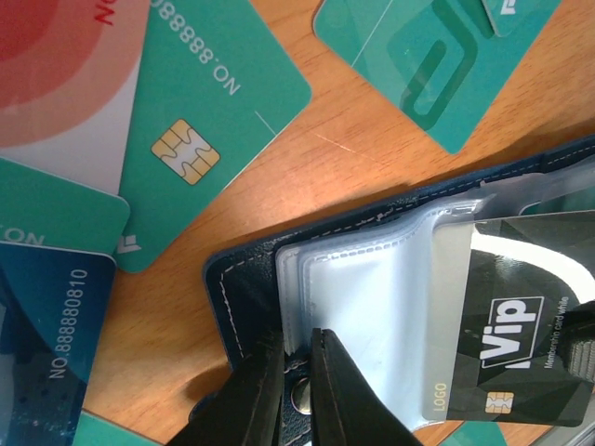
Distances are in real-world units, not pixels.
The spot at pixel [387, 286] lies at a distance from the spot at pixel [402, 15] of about 66 millimeters.
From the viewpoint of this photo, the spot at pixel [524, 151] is 110 millimeters away.
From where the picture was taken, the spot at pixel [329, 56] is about 74 millimeters away.
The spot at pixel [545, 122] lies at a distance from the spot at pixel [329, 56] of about 77 millimeters.
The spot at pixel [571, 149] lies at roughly 109 millimeters from the camera.
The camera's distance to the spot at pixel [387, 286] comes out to 99 millimeters.
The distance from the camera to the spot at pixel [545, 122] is 108 millimeters.
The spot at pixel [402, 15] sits 76 millimeters from the camera.
